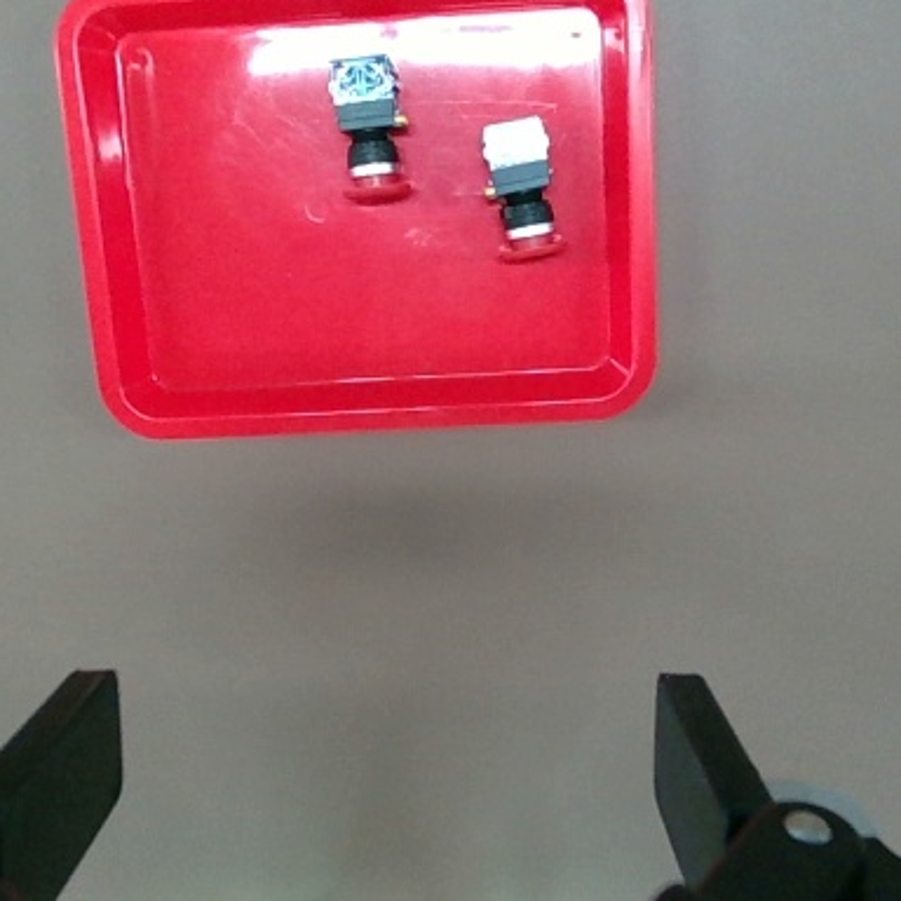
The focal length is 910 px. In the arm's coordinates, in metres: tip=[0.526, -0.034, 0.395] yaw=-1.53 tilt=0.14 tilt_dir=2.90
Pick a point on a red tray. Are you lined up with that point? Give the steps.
Red tray: at (261, 303)
Going straight down, the gripper lands at: (456, 309)
Error right in the image: about -0.119 m
Error up in the image: about 0.006 m
Image right, in the arm's axes = (cos(yaw), sin(yaw)) = (cos(-1.53), sin(-1.53)) = (0.041, -0.999)
Image up, in the arm's axes = (-sin(yaw), cos(yaw)) = (0.999, 0.041)
Move = error right * image right + error up * image up = -0.119 * (0.041, -0.999) + 0.006 * (0.999, 0.041) = (0.001, 0.119) m
Goal = tip + move = (0.526, -0.034) + (0.001, 0.119) = (0.527, 0.085) m
Distance to move = sqrt(0.001^2 + 0.119^2) = 0.119 m
Lined up (within 0.02 m)? 0.119 >= 0.02, so no
